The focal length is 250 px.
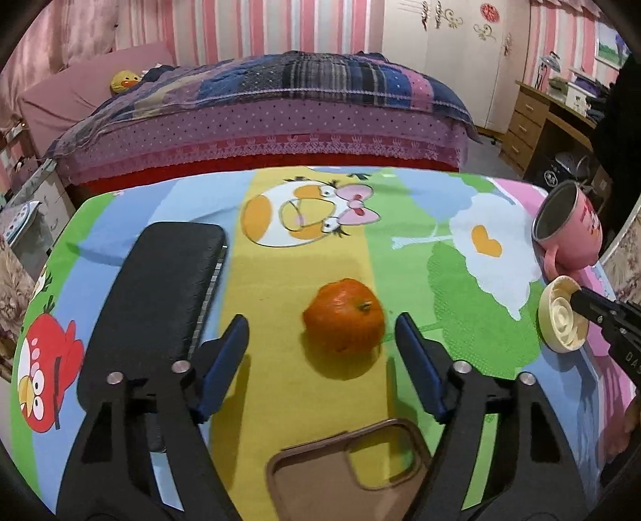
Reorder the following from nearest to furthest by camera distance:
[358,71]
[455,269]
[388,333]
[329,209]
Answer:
[388,333], [455,269], [329,209], [358,71]

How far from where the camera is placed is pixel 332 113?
737mm

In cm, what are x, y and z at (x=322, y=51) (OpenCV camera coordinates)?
(2.3, -210.4, 192.9)

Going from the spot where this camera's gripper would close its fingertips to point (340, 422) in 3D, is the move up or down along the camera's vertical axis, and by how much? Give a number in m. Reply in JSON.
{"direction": "down", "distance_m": 0.048}

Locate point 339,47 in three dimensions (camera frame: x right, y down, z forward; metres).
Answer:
(0.194, -2.156, 1.891)

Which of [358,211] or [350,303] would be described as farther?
[358,211]

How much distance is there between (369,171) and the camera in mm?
232

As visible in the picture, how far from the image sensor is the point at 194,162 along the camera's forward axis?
2.764 feet

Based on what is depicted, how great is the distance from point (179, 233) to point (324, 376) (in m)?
0.137

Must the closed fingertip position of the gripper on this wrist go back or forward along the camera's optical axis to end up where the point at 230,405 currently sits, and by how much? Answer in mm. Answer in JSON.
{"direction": "back", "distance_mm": 25}

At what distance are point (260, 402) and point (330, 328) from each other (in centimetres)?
5.4

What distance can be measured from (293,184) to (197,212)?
8.7 cm

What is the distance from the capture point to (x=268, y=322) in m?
0.137

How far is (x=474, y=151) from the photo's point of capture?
5.203ft

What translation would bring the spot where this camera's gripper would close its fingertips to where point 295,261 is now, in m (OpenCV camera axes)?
(-0.016, -0.031, 0.034)

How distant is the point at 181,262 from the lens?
0.143m

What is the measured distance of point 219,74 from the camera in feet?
2.475

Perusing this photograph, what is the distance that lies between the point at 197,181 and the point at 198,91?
0.760 m

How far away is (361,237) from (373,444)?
13.5cm

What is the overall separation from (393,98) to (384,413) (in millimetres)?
866

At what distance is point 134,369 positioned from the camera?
0.317ft

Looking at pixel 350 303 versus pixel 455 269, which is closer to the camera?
pixel 350 303

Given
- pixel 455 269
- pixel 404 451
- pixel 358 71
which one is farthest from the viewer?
pixel 358 71

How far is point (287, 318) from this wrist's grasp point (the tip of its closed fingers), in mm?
21

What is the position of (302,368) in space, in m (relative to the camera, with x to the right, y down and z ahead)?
(-0.009, 0.060, 0.121)

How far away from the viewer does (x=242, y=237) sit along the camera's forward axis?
6.93 inches
